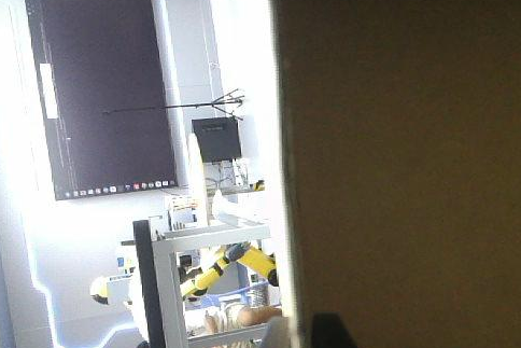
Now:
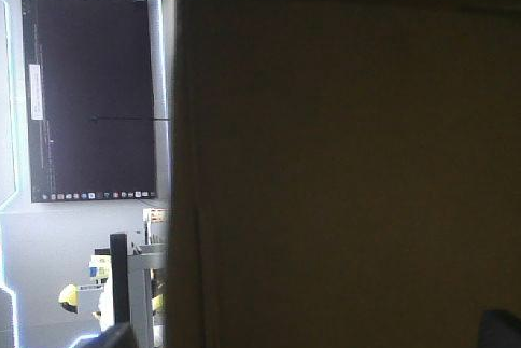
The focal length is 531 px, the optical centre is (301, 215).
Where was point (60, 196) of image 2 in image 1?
[83, 192]
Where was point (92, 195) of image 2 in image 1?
[113, 188]
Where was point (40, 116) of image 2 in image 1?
[55, 115]
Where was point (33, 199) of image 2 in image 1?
[57, 198]
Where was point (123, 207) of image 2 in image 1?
[144, 197]
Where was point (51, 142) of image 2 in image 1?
[68, 140]
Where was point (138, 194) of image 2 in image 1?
[158, 184]
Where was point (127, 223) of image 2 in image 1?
[150, 212]
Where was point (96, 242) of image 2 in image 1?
[122, 235]
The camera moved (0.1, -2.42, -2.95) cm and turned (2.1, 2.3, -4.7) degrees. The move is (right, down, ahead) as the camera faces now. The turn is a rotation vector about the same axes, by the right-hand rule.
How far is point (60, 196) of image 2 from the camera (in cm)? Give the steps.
Same point in image 1: (83, 192)
Lens distortion: small
Corrected for the turn = (83, 192) rotated by (-2.1, -2.3, 4.7) degrees = (60, 192)
Disparity in y = 192 - 196 = -4 px, too small to triangulate
Depth ≈ 421.2 cm
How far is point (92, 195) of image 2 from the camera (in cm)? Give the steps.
Same point in image 1: (113, 188)
Lens distortion: small
Corrected for the turn = (113, 188) rotated by (-2.1, -2.3, 4.7) degrees = (91, 191)
Disparity in y = 191 - 195 = -4 px, too small to triangulate
Depth ≈ 428.6 cm
